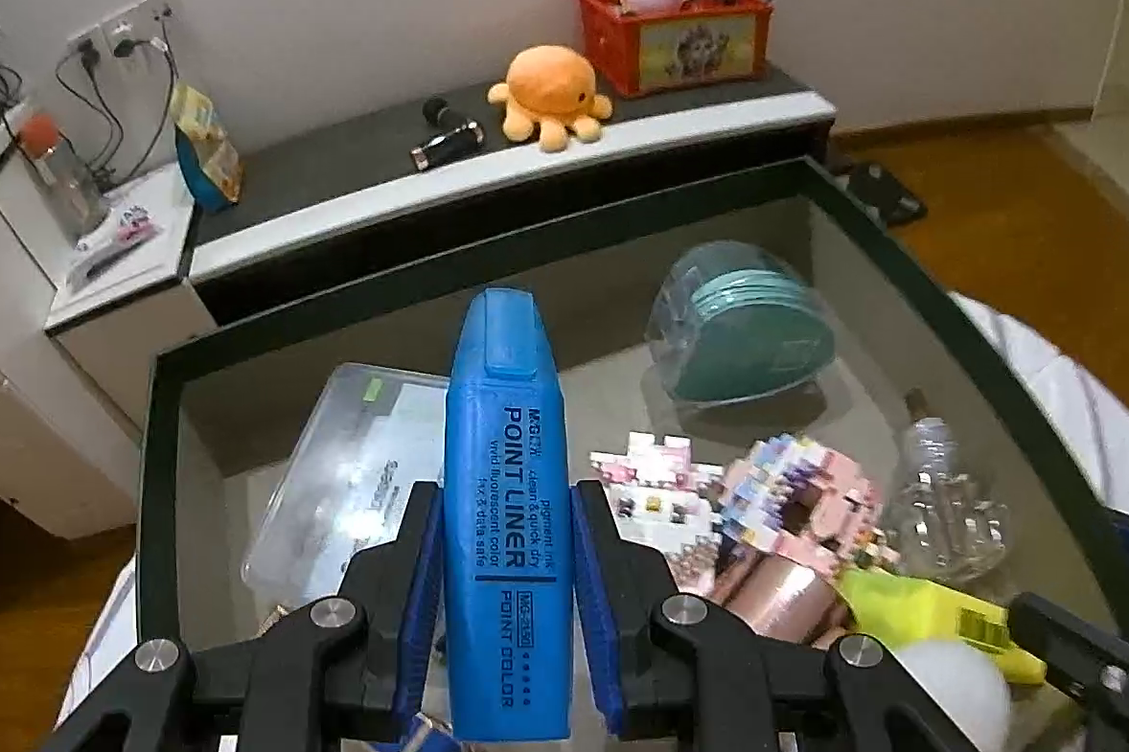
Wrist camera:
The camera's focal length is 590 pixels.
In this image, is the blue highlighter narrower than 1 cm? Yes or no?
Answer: no
